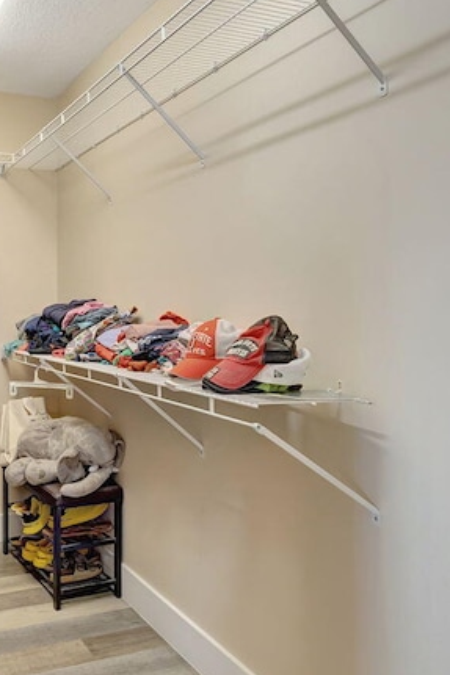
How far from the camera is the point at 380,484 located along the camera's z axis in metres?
1.81

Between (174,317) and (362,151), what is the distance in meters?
1.01

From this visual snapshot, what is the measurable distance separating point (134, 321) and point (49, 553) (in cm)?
126

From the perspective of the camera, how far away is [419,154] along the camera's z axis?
168 cm

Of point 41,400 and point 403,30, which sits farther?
point 41,400

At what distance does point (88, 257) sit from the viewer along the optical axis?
362 cm

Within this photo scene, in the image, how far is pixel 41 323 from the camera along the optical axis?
134 inches

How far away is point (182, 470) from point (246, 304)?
0.81 m

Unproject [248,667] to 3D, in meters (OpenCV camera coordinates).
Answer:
(0.06, 1.07, 2.35)

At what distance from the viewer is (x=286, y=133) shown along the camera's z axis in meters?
2.12

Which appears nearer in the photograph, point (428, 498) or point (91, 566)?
point (428, 498)

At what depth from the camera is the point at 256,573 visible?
2307 millimetres

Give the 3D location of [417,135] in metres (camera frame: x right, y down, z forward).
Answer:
(0.43, -0.47, 1.68)

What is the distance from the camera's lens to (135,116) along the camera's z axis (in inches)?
120

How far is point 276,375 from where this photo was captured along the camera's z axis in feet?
5.94

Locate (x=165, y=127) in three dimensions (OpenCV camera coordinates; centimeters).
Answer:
(-25, -85, 281)

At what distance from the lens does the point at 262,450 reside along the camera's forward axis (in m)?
2.26

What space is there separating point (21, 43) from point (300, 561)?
2567 millimetres

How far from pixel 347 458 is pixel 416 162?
0.76 meters

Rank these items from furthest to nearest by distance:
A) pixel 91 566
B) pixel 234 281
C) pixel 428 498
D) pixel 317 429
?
pixel 91 566
pixel 234 281
pixel 317 429
pixel 428 498

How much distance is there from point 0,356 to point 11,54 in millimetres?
1632

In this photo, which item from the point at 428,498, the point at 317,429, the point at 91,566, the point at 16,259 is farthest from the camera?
the point at 16,259

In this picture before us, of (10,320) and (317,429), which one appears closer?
(317,429)
